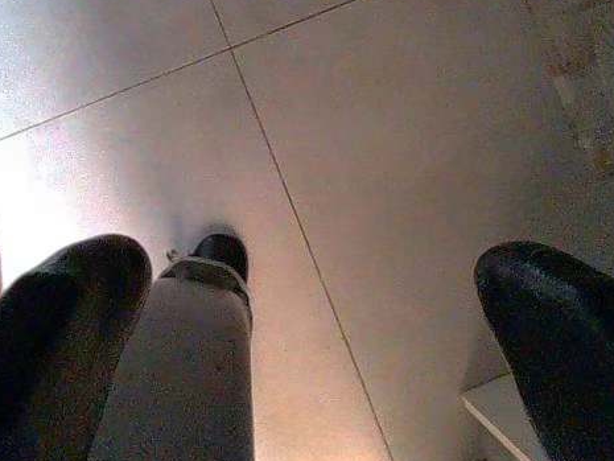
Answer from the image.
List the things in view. Tiled floor, two black gripper fingers, a trouser leg, a dark shoe, a white edge
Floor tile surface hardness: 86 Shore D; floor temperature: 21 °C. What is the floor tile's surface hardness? 86 Shore D
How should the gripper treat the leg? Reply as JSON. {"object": "person's leg", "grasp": false, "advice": "Do not grip it; stop and keep clear until the person moves away"}
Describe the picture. Looking down at a pale tiled floor, a leg in greyish trousers and a dark shoe stands between two black gripper fingers, with a white-edged object at the lower right.
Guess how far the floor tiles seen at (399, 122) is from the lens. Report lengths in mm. 610 mm
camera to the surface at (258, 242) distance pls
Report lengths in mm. 610 mm
